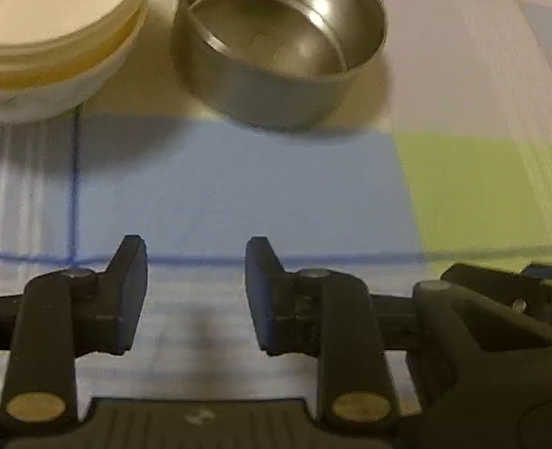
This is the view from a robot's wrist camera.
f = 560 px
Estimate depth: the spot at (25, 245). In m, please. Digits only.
0.23
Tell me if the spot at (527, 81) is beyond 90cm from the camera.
Nope.
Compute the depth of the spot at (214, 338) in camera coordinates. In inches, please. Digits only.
9
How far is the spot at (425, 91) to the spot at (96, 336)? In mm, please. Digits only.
290
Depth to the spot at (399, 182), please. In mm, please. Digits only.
300
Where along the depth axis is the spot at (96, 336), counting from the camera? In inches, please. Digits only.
4
